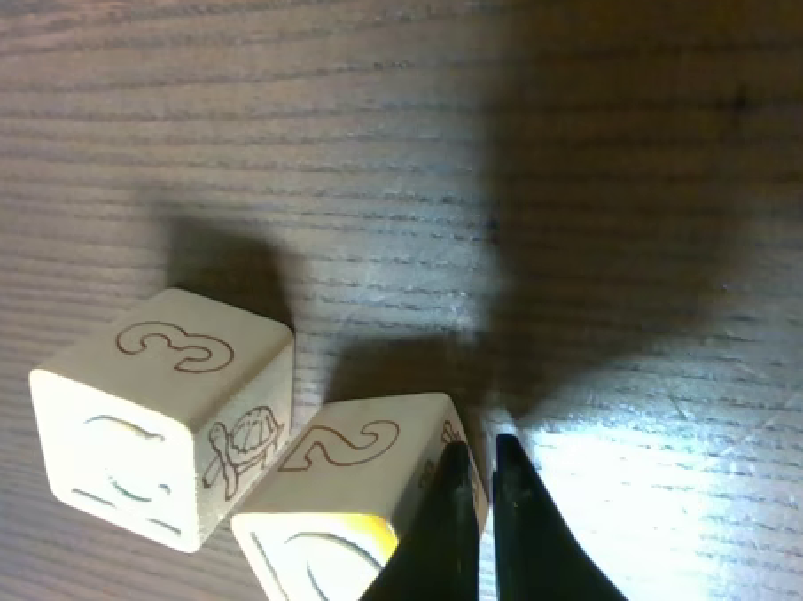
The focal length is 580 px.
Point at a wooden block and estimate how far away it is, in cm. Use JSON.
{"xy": [162, 398], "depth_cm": 8.7}
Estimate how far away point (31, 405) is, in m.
0.14
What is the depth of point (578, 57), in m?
0.08
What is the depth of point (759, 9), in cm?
7.0
